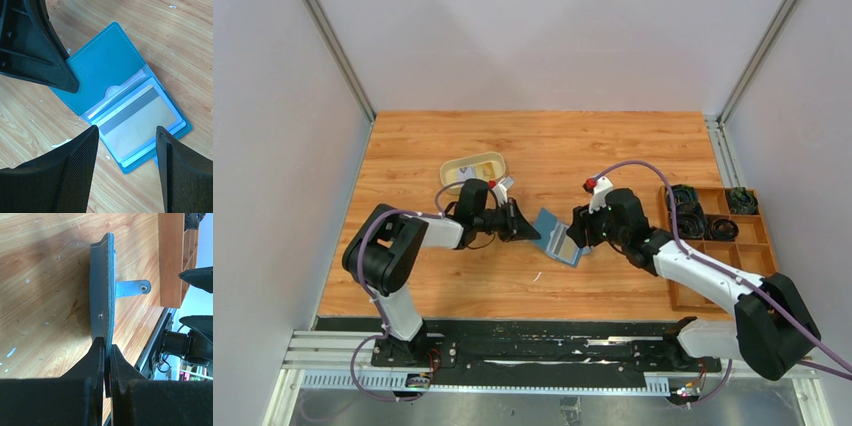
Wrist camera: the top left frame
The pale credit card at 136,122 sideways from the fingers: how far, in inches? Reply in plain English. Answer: 0.3 inches to the right, more or less.
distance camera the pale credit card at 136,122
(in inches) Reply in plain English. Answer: I'd estimate 9.2 inches.
